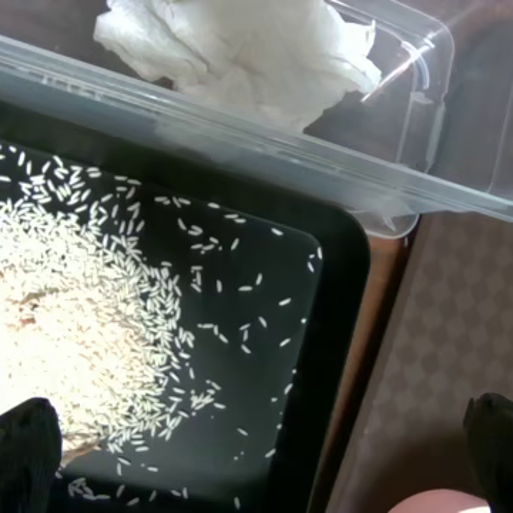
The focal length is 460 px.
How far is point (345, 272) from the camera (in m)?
0.253
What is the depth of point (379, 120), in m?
0.279
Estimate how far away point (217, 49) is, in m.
0.231
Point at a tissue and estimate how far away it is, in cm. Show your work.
Pixel: (261, 56)
Opposite edges: (130, 65), (375, 65)
Span in pixels = 375 − 130 = 245 px
Real span ≈ 12.9 cm
Depth = focal length × real span / span in pixels = 460 × 12.9 / 245 = 24.2 cm
